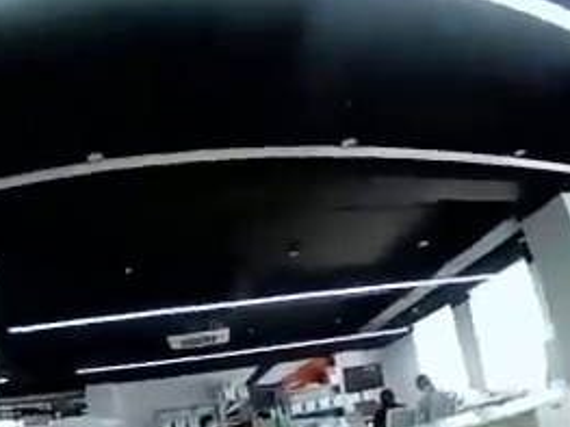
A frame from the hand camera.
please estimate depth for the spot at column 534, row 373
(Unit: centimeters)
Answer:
458 cm.
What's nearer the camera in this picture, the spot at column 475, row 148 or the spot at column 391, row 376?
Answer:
The spot at column 475, row 148.
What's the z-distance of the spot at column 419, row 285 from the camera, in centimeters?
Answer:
546 cm.
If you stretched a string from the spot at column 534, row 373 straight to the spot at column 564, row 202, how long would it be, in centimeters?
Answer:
207 cm.
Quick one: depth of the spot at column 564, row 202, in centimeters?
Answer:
403 cm.
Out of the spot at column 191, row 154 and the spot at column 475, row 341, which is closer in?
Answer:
The spot at column 191, row 154.
